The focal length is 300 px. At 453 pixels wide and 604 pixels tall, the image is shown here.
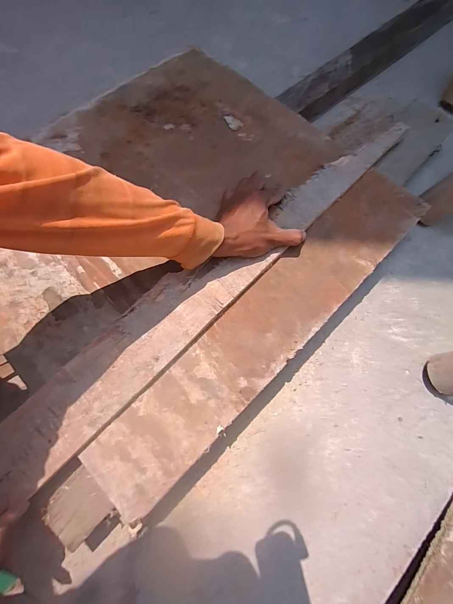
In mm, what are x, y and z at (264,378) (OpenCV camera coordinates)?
(47, 94, 367)

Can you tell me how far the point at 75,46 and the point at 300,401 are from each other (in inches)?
36.56

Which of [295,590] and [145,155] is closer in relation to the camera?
[295,590]

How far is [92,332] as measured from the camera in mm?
376

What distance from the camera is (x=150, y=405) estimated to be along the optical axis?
13.80 inches

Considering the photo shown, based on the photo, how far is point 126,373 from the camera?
1.155 feet

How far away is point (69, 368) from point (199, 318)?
0.542ft

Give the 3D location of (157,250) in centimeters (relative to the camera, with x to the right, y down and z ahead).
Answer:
(-7.6, -5.6, 32.8)

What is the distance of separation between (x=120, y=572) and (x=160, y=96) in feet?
2.326

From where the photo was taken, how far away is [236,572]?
13.73 inches

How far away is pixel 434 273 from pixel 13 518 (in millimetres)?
649

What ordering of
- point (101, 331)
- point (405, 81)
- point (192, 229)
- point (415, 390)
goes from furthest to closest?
point (405, 81)
point (415, 390)
point (101, 331)
point (192, 229)

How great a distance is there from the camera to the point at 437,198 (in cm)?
48.1

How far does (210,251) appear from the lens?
0.364m

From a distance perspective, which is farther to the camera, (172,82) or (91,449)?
(172,82)

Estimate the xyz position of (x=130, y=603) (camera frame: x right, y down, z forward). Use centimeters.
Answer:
(-10.7, 33.8, 33.5)

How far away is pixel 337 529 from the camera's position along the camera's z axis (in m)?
0.367

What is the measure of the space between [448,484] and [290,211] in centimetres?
42.5

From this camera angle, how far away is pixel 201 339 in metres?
0.382

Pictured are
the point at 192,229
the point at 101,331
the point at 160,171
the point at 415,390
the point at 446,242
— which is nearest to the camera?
the point at 192,229

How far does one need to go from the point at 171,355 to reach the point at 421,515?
374 mm

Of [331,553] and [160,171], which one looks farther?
[160,171]

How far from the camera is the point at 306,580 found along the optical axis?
0.347 meters
